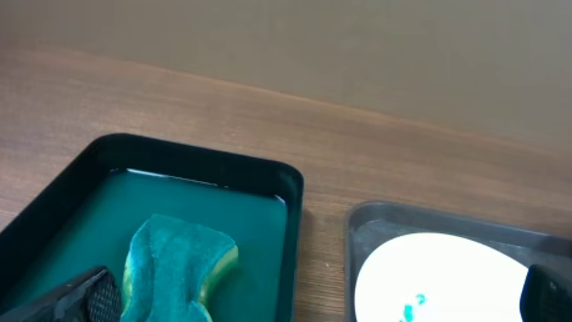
please estimate depth for the point at (166,272)
Use inches. Just the number.
10.5
what is distance of the point at (212,291) to the camera
Use inches. Just the number.
11.2
Between the point at (419,116) and the point at (166,272), what's the distance (inches)? Just the number.
18.3
Of the two, the point at (185,172) and the point at (273,14), which is closest to the camera?
point at (185,172)
depth from camera for the point at (114,170)
Use inches. Just the number.
15.1
Find the distance between the point at (419,116) and the camera. Use inches. Just the number.
24.0
How far is the point at (152,165) from where the picture was taken (inches)? Just the number.
15.2
